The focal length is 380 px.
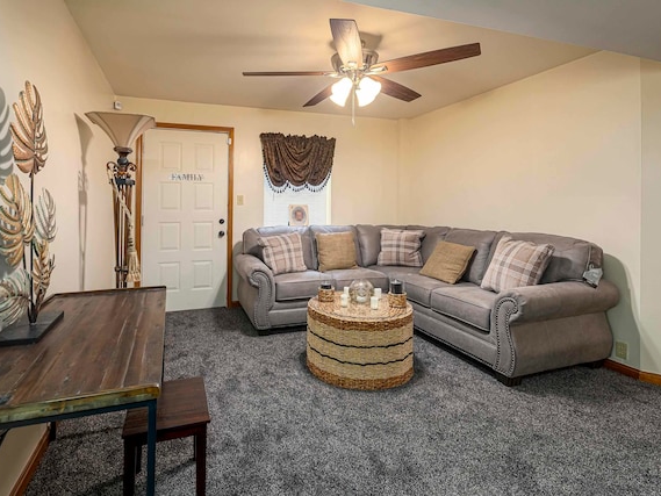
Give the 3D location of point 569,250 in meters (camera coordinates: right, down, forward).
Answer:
(1.80, 0.02, 2.77)

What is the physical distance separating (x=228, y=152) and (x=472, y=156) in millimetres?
2767

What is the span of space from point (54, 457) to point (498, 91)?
426 cm

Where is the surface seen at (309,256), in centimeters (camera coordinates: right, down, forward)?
(-23, 9, 424)

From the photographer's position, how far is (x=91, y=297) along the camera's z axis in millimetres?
1988

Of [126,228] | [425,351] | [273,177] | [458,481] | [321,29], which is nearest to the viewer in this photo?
[458,481]

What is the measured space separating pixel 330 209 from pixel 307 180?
0.50 m

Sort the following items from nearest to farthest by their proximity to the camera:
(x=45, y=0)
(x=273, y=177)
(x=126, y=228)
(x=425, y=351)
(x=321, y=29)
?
(x=45, y=0) < (x=321, y=29) < (x=425, y=351) < (x=126, y=228) < (x=273, y=177)

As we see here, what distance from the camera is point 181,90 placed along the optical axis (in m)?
3.83

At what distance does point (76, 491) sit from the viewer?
156 centimetres

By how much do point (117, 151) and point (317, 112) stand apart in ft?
8.34

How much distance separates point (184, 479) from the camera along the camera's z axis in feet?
5.30

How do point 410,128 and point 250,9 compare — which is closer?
point 250,9

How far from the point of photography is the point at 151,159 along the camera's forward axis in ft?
13.8

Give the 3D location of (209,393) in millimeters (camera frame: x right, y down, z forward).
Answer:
(-755, 910, 2384)

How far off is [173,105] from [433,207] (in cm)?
323

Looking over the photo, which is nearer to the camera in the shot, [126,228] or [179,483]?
[179,483]

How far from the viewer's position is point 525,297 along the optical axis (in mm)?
2335

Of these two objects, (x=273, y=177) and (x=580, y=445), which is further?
(x=273, y=177)

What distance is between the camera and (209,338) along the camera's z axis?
11.2ft

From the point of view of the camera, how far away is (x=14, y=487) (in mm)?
1500

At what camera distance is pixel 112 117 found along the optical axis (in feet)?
8.72

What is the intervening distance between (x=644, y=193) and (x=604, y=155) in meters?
0.41
